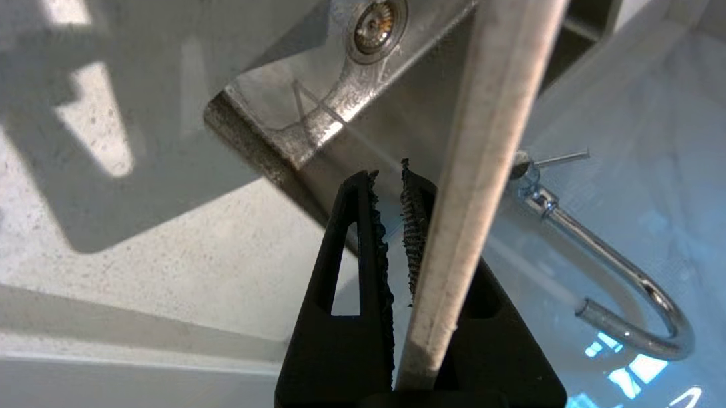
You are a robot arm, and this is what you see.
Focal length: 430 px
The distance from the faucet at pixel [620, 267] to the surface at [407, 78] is 0.417 m.
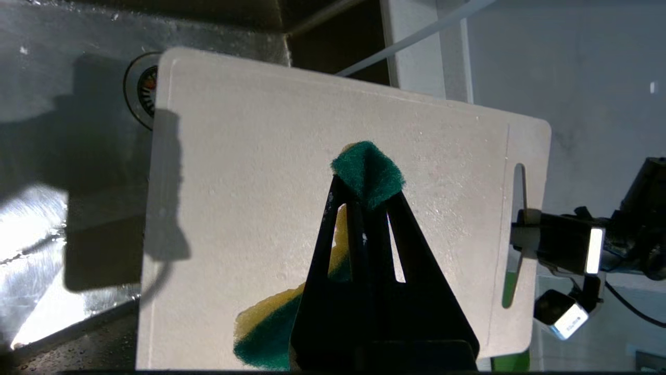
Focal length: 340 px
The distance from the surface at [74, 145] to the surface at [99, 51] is 0.124 m.
